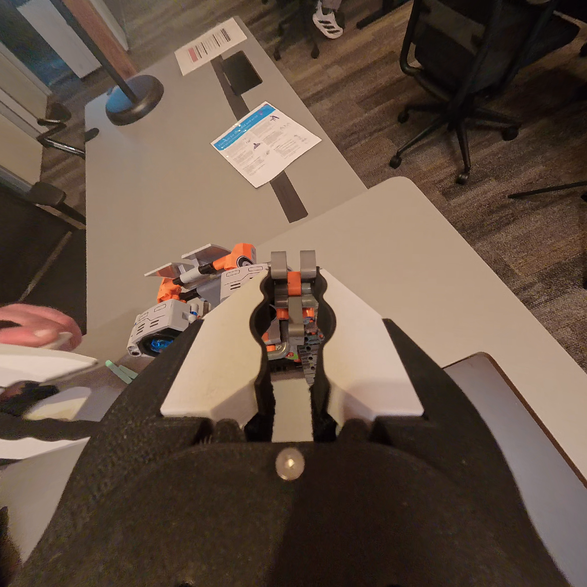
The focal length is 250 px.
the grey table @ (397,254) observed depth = 0.3 meters
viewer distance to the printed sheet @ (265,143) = 0.7 meters
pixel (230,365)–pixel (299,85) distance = 2.7 meters
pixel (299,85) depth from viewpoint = 2.1 meters
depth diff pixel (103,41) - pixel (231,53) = 1.5 meters
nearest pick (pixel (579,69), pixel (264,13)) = pixel (579,69)
